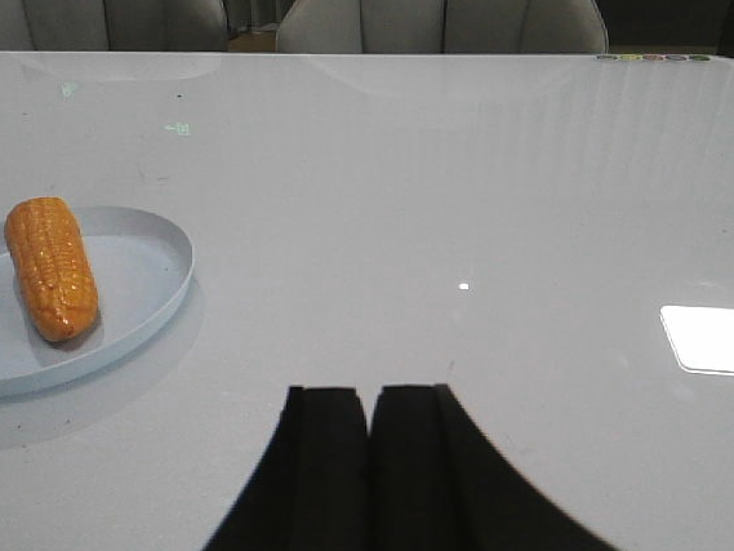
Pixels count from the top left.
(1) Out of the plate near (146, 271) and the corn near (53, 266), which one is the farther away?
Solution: The plate.
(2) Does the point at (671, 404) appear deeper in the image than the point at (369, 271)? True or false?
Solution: False.
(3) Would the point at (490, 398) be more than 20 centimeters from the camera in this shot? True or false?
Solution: True.
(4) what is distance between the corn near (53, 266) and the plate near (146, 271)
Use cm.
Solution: 7.0 centimeters.
